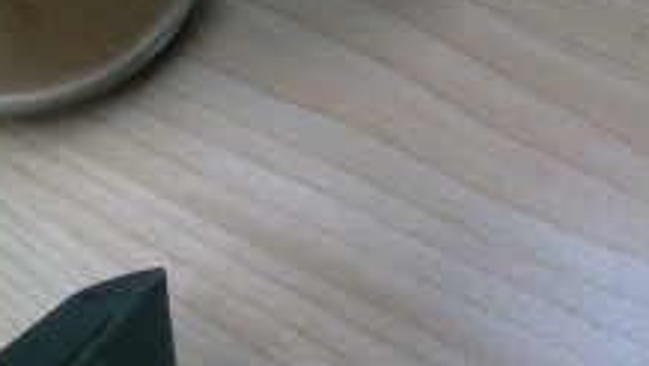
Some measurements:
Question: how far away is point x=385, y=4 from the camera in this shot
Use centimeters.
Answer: Approximately 11.0 centimeters.

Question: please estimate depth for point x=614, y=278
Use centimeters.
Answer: Approximately 7.8 centimeters.

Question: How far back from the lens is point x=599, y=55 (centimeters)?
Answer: Approximately 9.9 centimeters.

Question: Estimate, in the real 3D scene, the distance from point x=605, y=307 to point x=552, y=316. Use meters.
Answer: Approximately 0.007 meters.

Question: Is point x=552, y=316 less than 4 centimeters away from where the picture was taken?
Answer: No.

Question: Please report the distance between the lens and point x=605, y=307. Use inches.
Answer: Approximately 3.0 inches.

